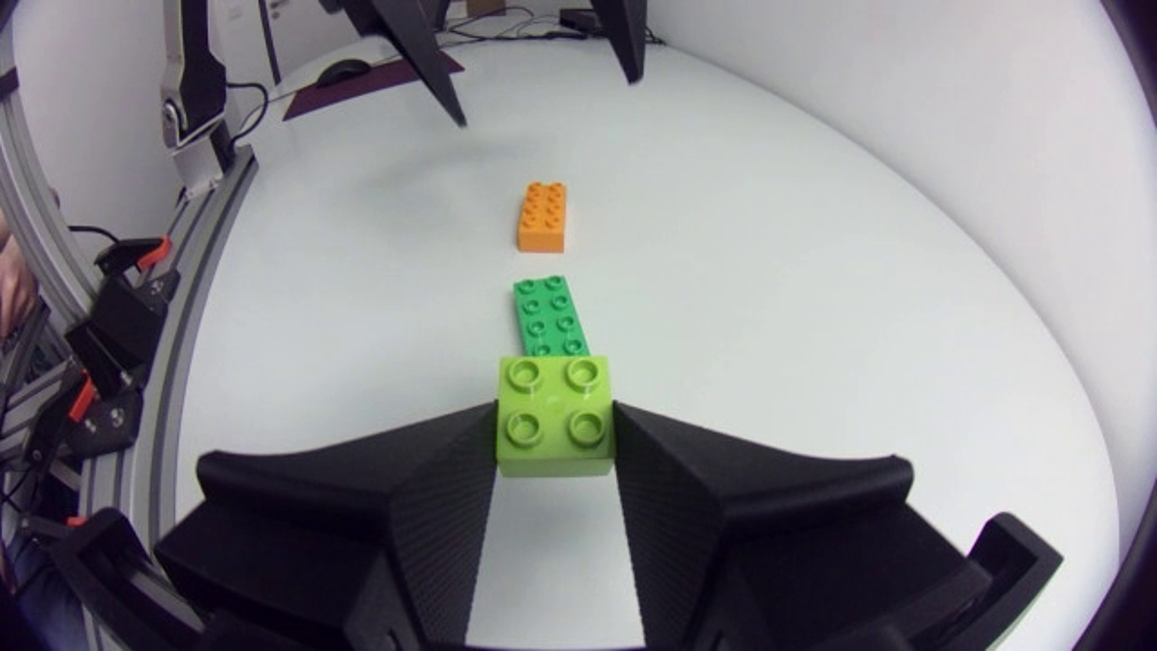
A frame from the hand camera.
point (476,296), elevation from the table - 0.0 inches
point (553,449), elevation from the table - 3.2 inches
